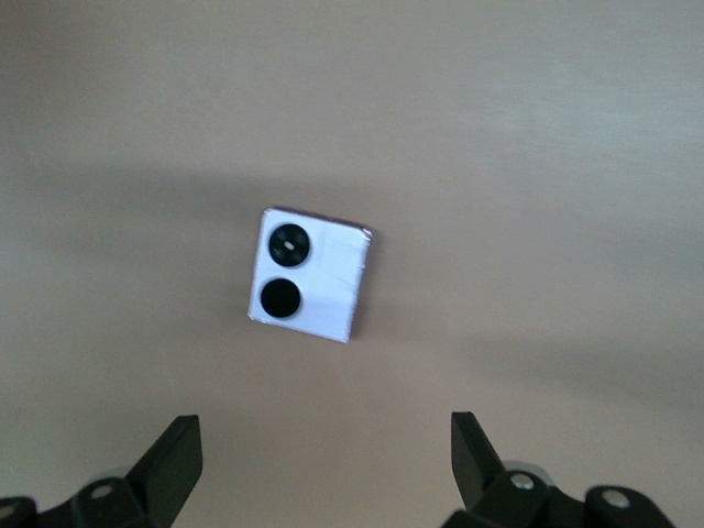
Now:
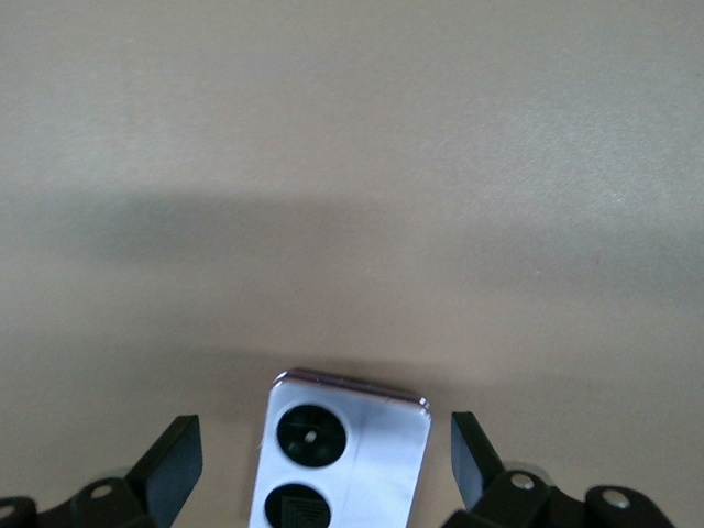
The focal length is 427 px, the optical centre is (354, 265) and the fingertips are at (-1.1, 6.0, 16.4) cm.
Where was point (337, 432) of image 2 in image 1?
[306, 243]
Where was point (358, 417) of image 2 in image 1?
[320, 234]
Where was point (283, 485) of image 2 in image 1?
[272, 279]
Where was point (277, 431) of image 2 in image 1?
[268, 241]
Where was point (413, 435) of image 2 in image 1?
[356, 247]
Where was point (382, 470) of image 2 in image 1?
[335, 271]
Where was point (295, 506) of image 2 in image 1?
[279, 294]
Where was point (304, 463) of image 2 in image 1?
[285, 264]
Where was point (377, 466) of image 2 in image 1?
[333, 268]
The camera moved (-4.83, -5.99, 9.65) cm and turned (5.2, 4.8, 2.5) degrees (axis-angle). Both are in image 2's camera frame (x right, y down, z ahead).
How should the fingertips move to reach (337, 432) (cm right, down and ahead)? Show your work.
Same point in image 1: (306, 243)
Lens distortion: small
With the camera's turn undone = (306, 243) rotated by (-5.2, -4.8, -2.5) degrees = (269, 285)
Disparity in y = 285 - 432 = -147 px
Pixels from centre = 285 - 265 = 20 px
Depth = (focal length * move down - pixels from centre * move ahead) / disparity = (427 * (-5.99) - 20 * 9.65) / (-147) = (-2557.73 - 193) / (-147) = -2750.73 / (-147) = 18.7 cm
Right of the camera = (x - centre x) * depth / focal length = (337 - 354) * 18.7 / 427 = -0.7 cm
Down from the camera = (y - centre y) * depth / focal length = (432 - 265) * 18.7 / 427 = 7.3 cm
From the fingertips = (right, down, depth) - fingertips = (-0.7, 7.3, 18.7) - (-1.1, 6.0, 16.4) = (0.4, 1.3, 2.3) cm
If I closed now, would that point be between the fingertips? no
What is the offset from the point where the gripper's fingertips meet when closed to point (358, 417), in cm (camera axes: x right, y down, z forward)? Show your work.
Same point in image 1: (320, 234)
Lens distortion: small
With the camera's turn undone = (320, 234) rotated by (-5.2, -4.8, -2.5) degrees = (283, 275)
Disparity in y = 275 - 417 = -142 px
Pixels from centre = 275 - 265 = 10 px
Depth = (focal length * move down - pixels from centre * move ahead) / disparity = (427 * (-5.99) - 10 * 9.65) / (-142) = (-2557.73 - 96.5) / (-142) = -2654.23 / (-142) = 18.7 cm
Right of the camera = (x - centre x) * depth / focal length = (358 - 354) * 18.7 / 427 = 0.2 cm
Down from the camera = (y - centre y) * depth / focal length = (417 - 265) * 18.7 / 427 = 6.7 cm
From the fingertips = (right, down, depth) - fingertips = (0.2, 6.7, 18.7) - (-1.1, 6.0, 16.4) = (1.3, 0.7, 2.3) cm
If I closed now, would that point be between the fingertips? no
